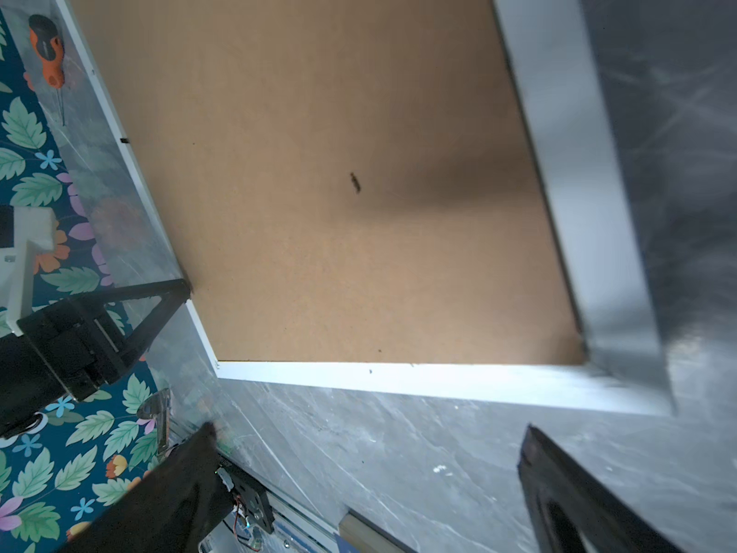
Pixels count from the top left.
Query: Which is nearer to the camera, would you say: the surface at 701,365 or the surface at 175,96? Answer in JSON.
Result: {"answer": "surface at 701,365"}
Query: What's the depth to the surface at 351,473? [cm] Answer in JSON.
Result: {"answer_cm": 27.1}
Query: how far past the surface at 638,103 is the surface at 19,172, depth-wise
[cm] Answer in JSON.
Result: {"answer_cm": 43.3}
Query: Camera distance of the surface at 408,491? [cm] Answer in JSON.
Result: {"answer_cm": 23.2}
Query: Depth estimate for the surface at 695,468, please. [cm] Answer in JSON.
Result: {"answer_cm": 12.1}
